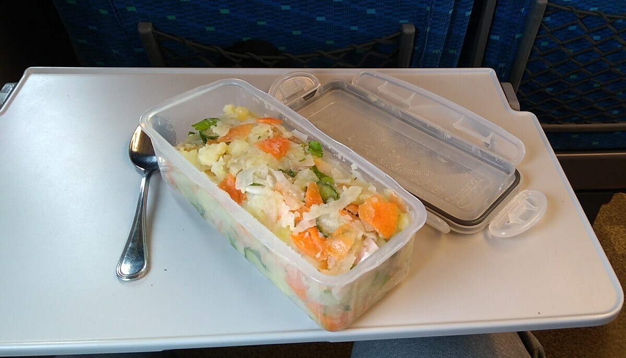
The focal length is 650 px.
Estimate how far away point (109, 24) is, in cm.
63.0
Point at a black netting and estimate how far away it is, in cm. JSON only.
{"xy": [278, 60], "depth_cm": 64.4}
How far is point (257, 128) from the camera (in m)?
0.45
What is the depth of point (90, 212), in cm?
45.5
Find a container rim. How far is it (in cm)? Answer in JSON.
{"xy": [254, 223], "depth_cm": 38.1}
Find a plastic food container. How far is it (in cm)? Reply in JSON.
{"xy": [260, 239], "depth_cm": 37.9}
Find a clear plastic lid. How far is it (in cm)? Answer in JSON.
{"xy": [416, 142], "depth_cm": 50.5}
